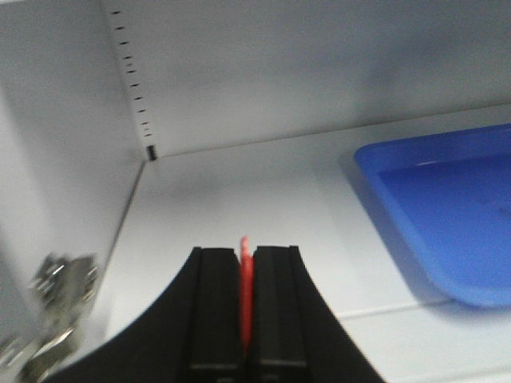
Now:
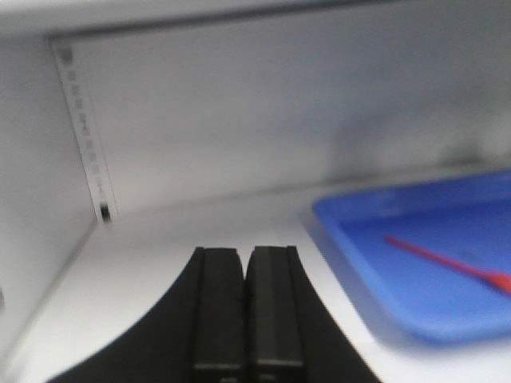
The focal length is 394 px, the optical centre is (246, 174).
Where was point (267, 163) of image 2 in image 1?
[307, 105]
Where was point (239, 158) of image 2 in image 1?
[279, 100]
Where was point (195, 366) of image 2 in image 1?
on the gripper
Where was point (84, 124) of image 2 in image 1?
[127, 67]
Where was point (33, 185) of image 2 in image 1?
[92, 139]
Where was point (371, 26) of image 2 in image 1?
out of view
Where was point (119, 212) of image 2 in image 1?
[163, 152]
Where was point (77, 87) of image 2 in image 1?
[118, 29]
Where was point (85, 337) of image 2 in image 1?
[154, 279]
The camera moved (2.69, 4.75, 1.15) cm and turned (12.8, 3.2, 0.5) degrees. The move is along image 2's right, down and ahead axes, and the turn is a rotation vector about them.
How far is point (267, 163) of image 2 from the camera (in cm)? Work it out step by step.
Same point in image 1: (307, 105)
Lens distortion: small
Corrected for the turn = (307, 105) rotated by (-12.8, -3.2, -0.5) degrees = (284, 193)
Shift in y = 193 - 163 = 30 px
Pixels from centre = 193 - 174 = 19 px
Depth = (focal length · move down - pixels from centre · move ahead) / shift = (394 · 4.75 - 19 · 1.15) / 30 = (1871.5 - 21.85) / 30 = 1849.65 / 30 = 61.7 cm
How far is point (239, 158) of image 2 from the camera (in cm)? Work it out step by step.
Same point in image 1: (279, 100)
Lens distortion: small
Corrected for the turn = (279, 100) rotated by (-12.8, -3.2, -0.5) degrees = (256, 189)
Shift in y = 189 - 158 = 31 px
Pixels from centre = 189 - 174 = 15 px
Depth = (focal length · move down - pixels from centre · move ahead) / shift = (394 · 4.75 - 15 · 1.15) / 31 = (1871.5 - 17.25) / 31 = 1854.25 / 31 = 59.8 cm
